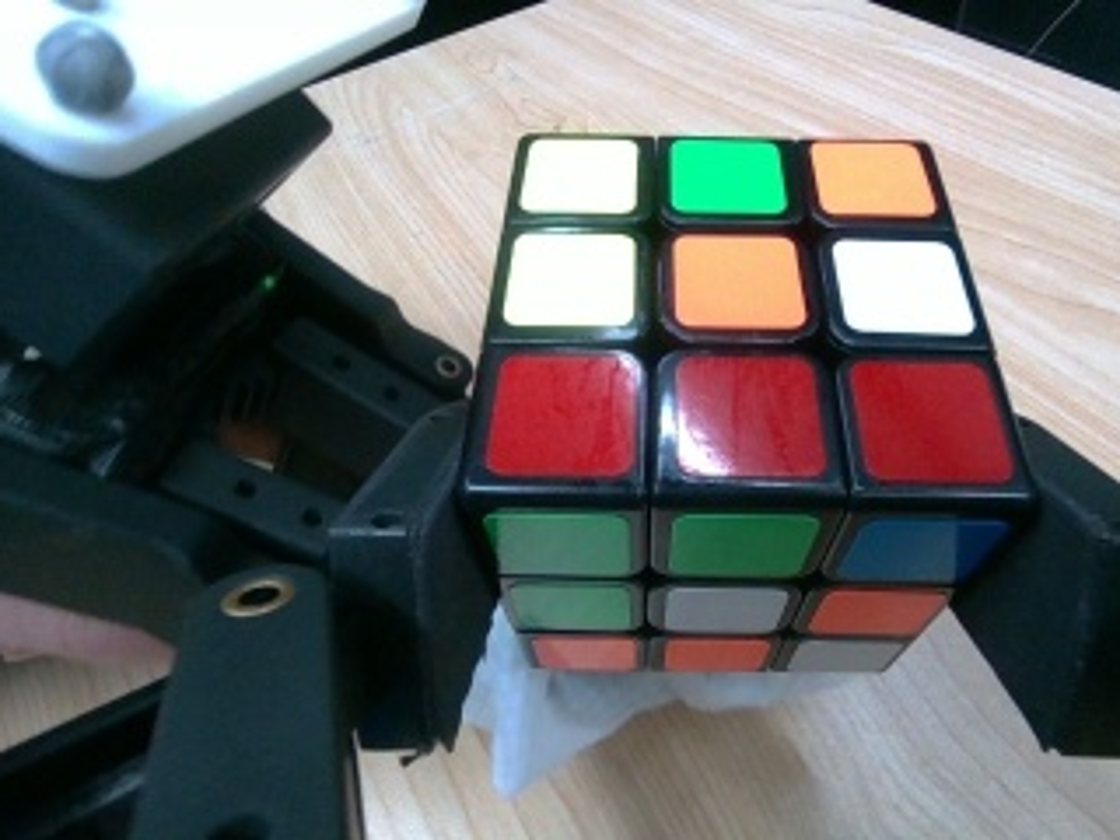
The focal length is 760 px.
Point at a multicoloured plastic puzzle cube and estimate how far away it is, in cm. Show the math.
Pixel: (743, 463)
Opposite edges: (474, 404), (1006, 404)
Size in pixels = 1006 − 474 = 532 px
Physical size ≈ 4.9 cm
Distance from the camera = focal length × physical size ÷ size in pixels = 760 × 4.9 ÷ 532 = 7.0 cm
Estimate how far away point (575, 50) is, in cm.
40.8
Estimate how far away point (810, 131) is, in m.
0.333
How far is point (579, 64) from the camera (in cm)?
39.7
